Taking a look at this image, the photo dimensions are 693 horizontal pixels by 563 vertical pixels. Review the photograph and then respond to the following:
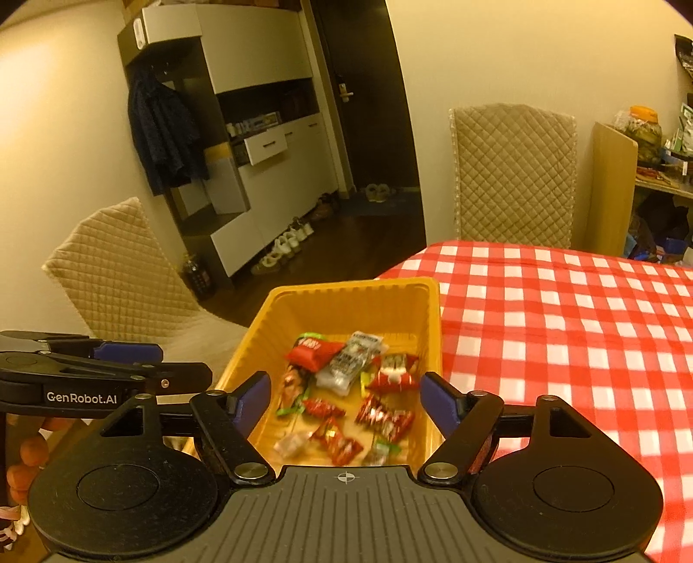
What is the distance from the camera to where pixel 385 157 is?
290.5 centimetres

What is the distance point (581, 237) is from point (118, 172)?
8.159ft

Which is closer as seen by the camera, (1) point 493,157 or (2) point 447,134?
(1) point 493,157

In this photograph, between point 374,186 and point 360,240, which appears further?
point 374,186

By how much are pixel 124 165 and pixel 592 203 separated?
96.88 inches

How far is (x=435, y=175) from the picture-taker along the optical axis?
1.254 metres

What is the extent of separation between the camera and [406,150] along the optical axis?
9.020ft

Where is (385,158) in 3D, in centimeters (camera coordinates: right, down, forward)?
(38.6, -135.8, 290.6)

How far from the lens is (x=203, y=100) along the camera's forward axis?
1713 mm

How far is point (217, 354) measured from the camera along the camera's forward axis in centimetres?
96.7

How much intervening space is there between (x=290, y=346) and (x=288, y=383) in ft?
0.258

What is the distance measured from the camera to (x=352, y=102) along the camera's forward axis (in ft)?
8.843

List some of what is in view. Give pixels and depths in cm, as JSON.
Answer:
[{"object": "red packet", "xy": [310, 349], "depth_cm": 35.2}]

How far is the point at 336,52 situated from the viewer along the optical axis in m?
2.422

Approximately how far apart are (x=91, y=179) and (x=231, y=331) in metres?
1.418

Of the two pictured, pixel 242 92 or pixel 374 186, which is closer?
pixel 242 92

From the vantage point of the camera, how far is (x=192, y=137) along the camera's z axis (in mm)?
1683

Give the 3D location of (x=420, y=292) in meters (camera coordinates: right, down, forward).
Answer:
(0.089, -0.009, 0.378)
